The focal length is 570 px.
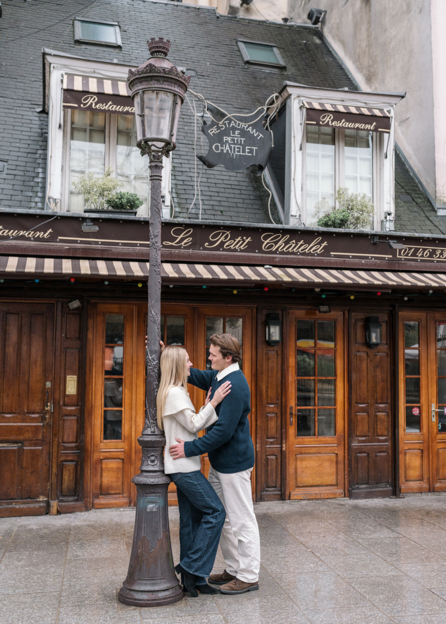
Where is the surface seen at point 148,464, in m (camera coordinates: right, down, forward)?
(-0.58, 1.18, 4.41)

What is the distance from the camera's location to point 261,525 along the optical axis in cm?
655

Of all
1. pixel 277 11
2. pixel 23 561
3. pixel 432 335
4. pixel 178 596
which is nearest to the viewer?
pixel 178 596

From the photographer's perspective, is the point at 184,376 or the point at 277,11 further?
the point at 277,11

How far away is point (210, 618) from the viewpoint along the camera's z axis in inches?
161

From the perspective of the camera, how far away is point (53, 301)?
7137 mm

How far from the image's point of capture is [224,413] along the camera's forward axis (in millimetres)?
4387

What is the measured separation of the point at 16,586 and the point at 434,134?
860 centimetres

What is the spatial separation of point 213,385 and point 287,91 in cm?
555

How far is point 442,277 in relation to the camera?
7.81 meters

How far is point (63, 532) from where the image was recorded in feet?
20.4

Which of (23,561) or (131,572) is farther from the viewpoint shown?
(23,561)

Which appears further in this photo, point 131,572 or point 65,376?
point 65,376

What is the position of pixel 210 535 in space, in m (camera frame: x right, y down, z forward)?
(-0.09, 1.72, 4.38)

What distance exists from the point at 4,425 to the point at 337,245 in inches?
194

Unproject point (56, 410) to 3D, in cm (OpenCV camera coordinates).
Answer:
(-205, 121, 703)

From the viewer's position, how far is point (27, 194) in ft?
25.1

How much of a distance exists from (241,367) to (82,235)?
2.71 meters

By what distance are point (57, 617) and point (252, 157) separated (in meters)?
6.31

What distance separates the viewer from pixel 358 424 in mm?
8039

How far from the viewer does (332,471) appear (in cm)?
790

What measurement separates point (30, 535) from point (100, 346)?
2.32m

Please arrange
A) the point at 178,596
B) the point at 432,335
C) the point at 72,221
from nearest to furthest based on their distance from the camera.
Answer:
the point at 178,596, the point at 72,221, the point at 432,335
